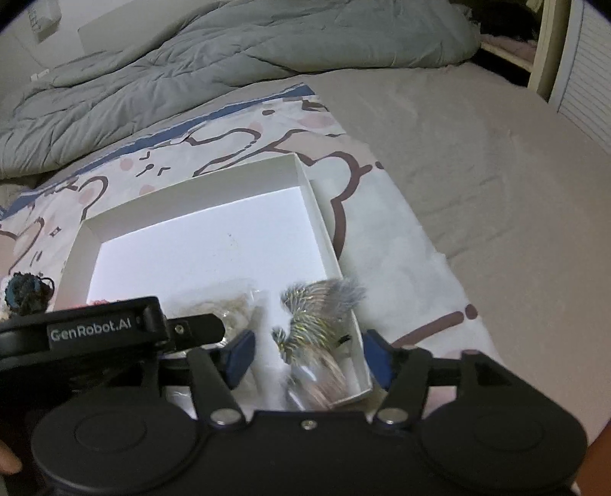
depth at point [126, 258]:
0.31 m.
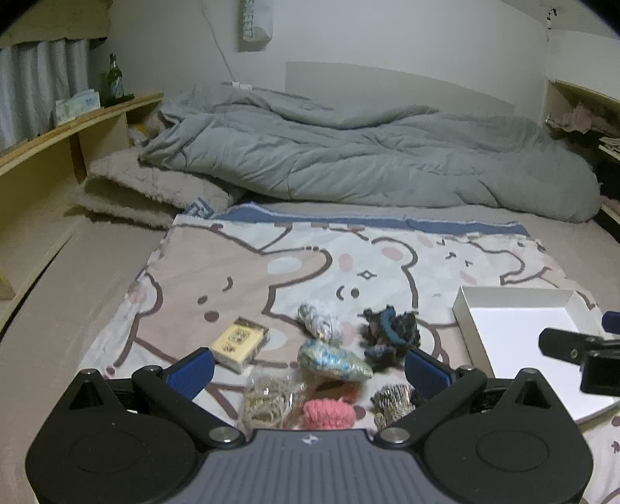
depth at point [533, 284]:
0.50 m.
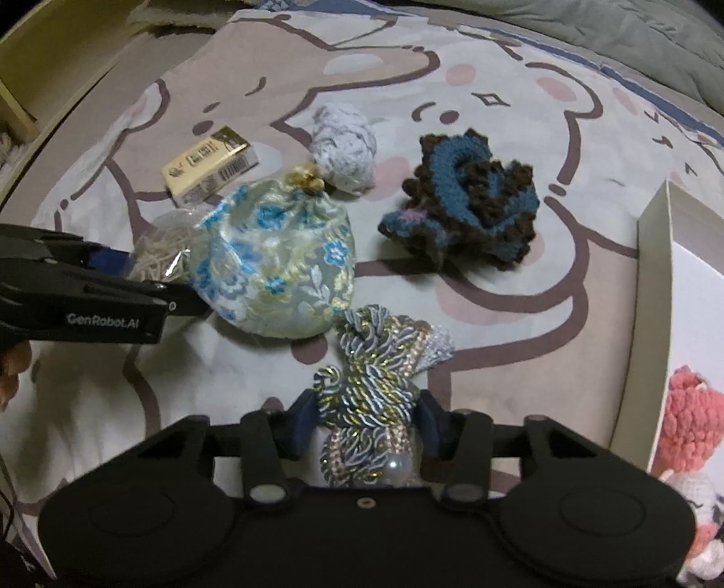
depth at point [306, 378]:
0.17 m.
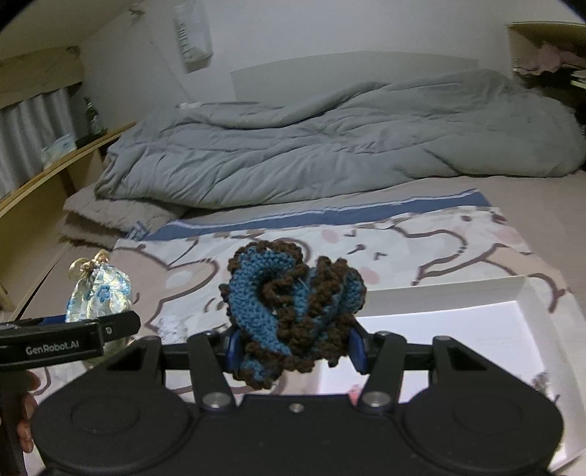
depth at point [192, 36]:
0.81 m.
